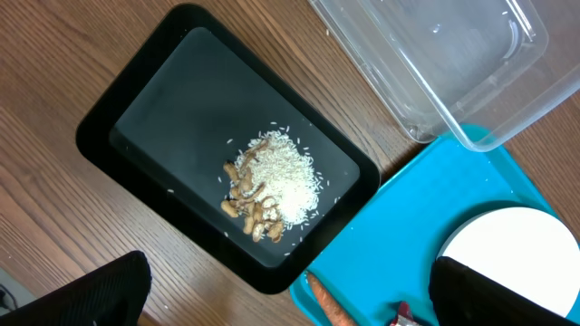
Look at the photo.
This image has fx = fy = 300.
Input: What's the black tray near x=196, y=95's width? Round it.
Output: roughly 27 cm
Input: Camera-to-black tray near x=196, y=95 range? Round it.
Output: roughly 32 cm
